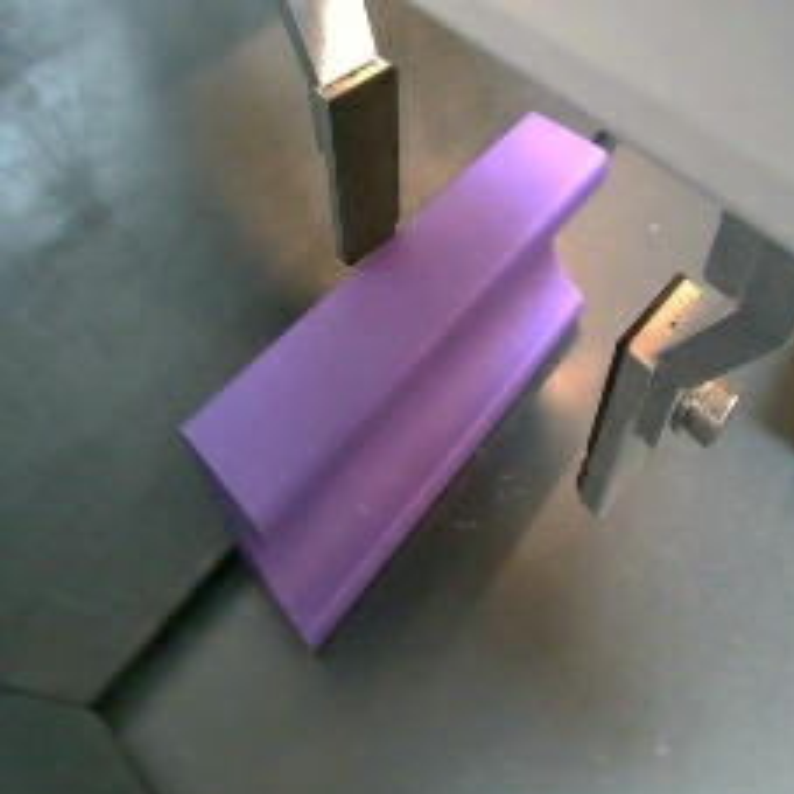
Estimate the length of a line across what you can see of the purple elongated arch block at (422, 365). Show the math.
Physical size ≈ 6.7 cm
Endpoints: (342, 284), (485, 428)
Size in the image = sqrt((485 - 342)^2 + (428 - 284)^2) = 203 px
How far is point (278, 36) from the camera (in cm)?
19.6
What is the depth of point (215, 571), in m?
0.18
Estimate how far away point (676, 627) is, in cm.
17.2
